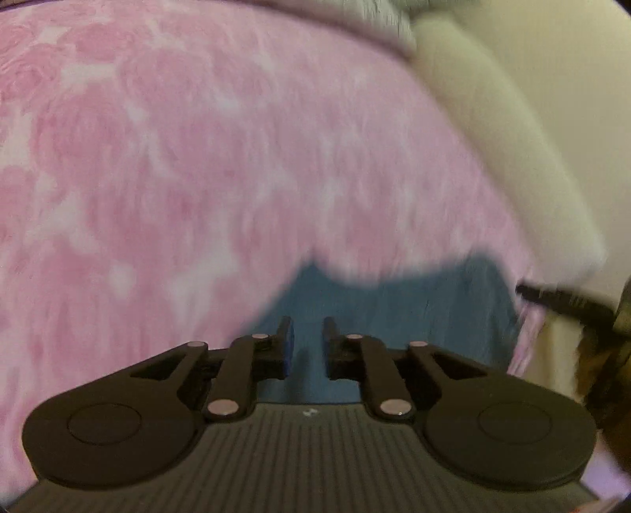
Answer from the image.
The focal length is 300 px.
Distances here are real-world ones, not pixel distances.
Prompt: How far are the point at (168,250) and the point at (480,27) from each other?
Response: 124.5 centimeters

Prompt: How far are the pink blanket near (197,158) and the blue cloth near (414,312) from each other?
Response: 24.6 centimeters

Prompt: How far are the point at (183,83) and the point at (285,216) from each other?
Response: 20.4 centimeters

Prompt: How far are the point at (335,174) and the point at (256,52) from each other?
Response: 25.3 centimeters

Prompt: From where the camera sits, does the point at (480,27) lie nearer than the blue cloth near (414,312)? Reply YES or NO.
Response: NO

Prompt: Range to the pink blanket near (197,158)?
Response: 24.9 centimeters

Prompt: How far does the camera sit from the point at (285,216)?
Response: 27.4 centimeters

